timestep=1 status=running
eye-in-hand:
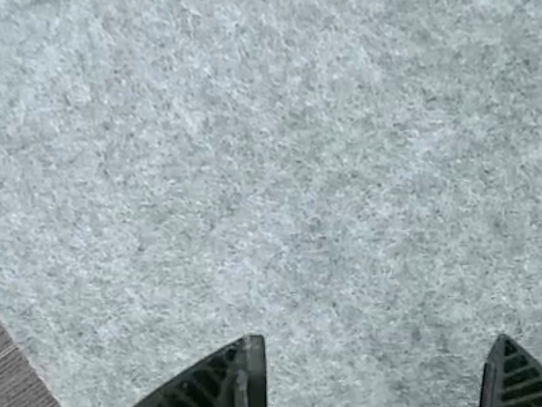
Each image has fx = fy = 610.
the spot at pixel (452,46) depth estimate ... 0.168m.
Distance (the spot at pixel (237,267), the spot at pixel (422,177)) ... 0.060m.
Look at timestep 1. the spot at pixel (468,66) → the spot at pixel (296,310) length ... 0.083m.
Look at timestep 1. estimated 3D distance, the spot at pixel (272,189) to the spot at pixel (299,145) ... 0.015m.
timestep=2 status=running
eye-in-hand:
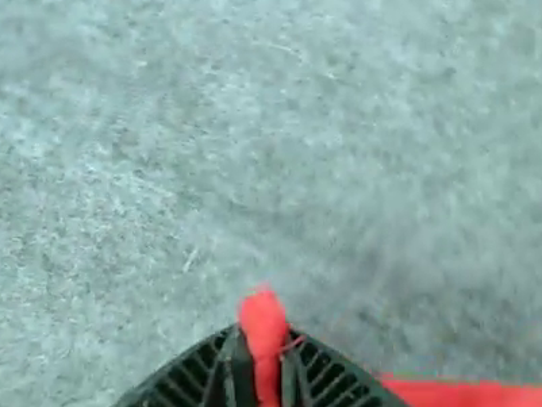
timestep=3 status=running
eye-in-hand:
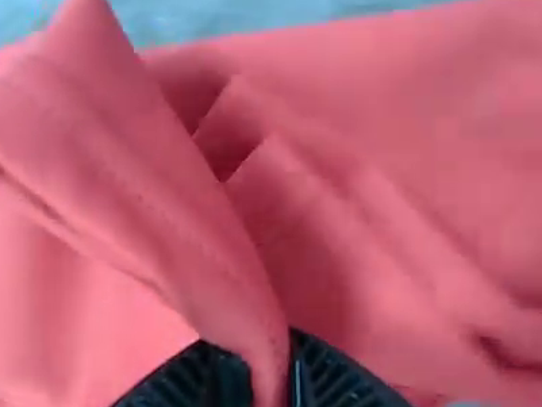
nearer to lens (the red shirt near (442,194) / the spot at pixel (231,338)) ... The spot at pixel (231,338).
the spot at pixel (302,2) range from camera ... 0.147m.
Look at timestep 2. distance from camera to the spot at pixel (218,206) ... 0.170m.
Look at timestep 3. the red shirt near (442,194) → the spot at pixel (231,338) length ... 0.065m.
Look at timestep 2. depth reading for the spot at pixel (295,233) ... 0.169m.
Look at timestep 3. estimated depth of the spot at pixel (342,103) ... 0.146m.
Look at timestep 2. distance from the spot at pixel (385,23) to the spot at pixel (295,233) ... 0.063m.
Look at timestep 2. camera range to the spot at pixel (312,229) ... 0.169m.
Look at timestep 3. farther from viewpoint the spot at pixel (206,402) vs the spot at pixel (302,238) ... The spot at pixel (302,238).
